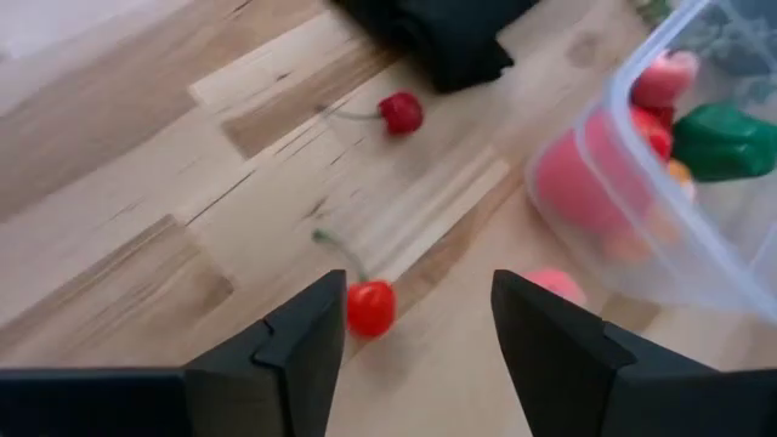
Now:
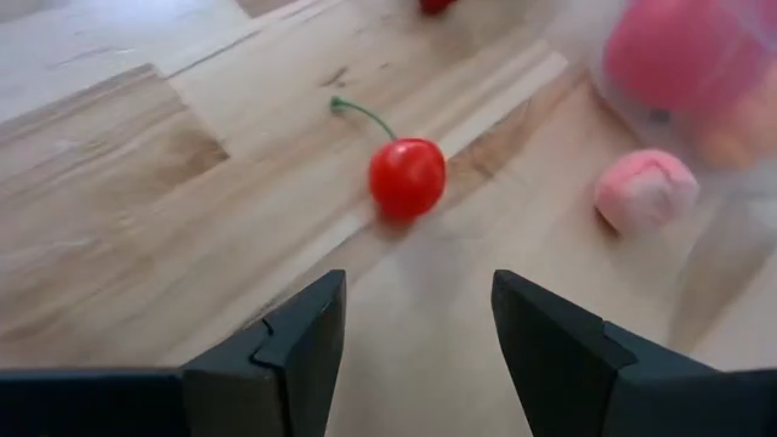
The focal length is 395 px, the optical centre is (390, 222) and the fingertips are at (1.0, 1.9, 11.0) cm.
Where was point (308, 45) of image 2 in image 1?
[294, 180]
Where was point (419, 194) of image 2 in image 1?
[377, 322]
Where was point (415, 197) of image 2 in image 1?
[374, 324]
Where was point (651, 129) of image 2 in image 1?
[569, 232]
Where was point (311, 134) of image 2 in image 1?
[298, 262]
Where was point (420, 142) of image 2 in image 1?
[379, 282]
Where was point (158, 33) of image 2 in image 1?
[173, 183]
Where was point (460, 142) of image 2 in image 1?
[413, 258]
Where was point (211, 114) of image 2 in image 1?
[221, 254]
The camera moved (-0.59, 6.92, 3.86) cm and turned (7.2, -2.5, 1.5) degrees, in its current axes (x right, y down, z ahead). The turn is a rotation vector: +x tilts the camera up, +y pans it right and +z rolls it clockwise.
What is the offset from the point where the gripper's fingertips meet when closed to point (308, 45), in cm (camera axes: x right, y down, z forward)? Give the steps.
Match in image 1: (294, 180)
Lens distortion: small
Without the rotation = (294, 180) rotated by (-7.2, 2.5, -1.5) degrees = (312, 232)
Disparity in y = 232 − 45 = 187 px
Pixels from centre = 232 − 222 = 10 px
Depth = (focal length × move down − pixels from centre × move ahead) / disparity = (395 × 6.92 − 10 × 3.86) / 187 = (2733.4 − 38.6) / 187 = 2694.8 / 187 = 14.4 cm
Right of the camera = (x − centre x) × depth / focal length = (308 − 390) × 14.4 / 395 = -3.0 cm
Down from the camera = (y − centre y) × depth / focal length = (45 − 222) × 14.4 / 395 = -6.5 cm
Offset = (right, down, depth) − fingertips = (-3.0, -6.5, 14.4) − (1.0, 1.9, 11.0) = (-4.0, -8.4, 3.4) cm
Would the fingertips close on that exact spot? no
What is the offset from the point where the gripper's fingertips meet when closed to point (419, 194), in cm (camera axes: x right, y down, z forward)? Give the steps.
Match in image 1: (377, 322)
Lens distortion: small
Without the rotation = (377, 322) rotated by (-7.2, 2.5, -1.5) degrees = (397, 377)
Disparity in y = 377 − 194 = 183 px
Pixels from centre = 377 − 222 = 155 px
Depth = (focal length × move down − pixels from centre × move ahead) / disparity = (395 × 6.92 − 155 × 3.86) / 183 = (2733.4 − 598.3) / 183 = 2135.1 / 183 = 11.7 cm
Right of the camera = (x − centre x) × depth / focal length = (419 − 390) × 11.7 / 395 = 0.9 cm
Down from the camera = (y − centre y) × depth / focal length = (194 − 222) × 11.7 / 395 = -0.8 cm
Offset = (right, down, depth) − fingertips = (0.9, -0.8, 11.7) − (1.0, 1.9, 11.0) = (-0.1, -2.7, 0.7) cm
Would the fingertips close on that exact spot? no
